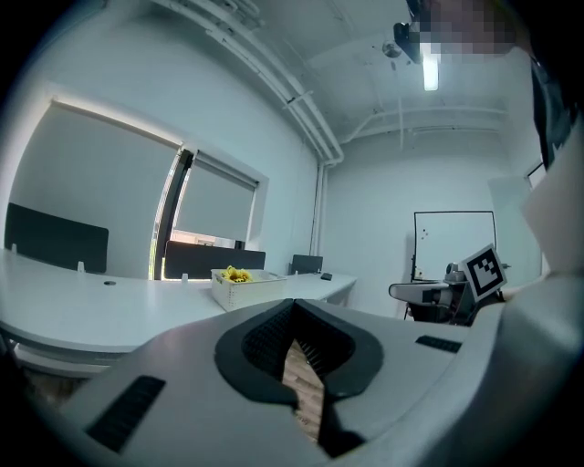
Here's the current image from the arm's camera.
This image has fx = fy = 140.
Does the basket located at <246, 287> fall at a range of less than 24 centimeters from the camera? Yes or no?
No
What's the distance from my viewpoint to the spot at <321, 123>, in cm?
Depth: 154.7 centimeters.
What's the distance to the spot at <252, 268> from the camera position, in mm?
About 1128 millimeters from the camera.
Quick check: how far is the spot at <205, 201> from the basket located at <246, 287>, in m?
Just about 0.885 meters.
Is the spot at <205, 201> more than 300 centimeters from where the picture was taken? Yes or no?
No
